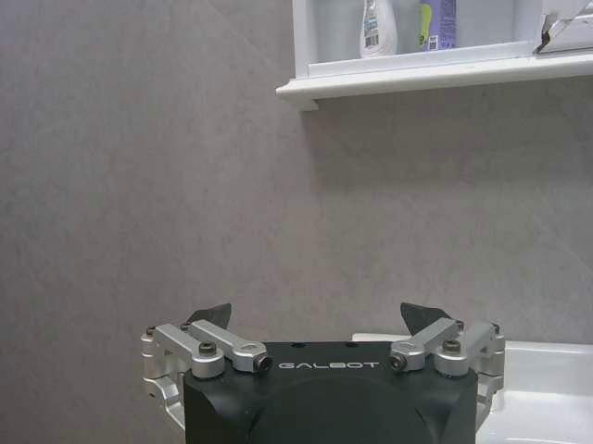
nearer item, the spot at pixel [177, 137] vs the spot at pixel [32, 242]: The spot at pixel [177, 137]
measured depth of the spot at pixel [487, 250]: 21.3 inches
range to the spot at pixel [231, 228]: 24.9 inches
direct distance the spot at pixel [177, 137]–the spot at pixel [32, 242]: 15.6 inches
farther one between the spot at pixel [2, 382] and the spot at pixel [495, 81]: The spot at pixel [2, 382]
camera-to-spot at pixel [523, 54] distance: 15.6 inches
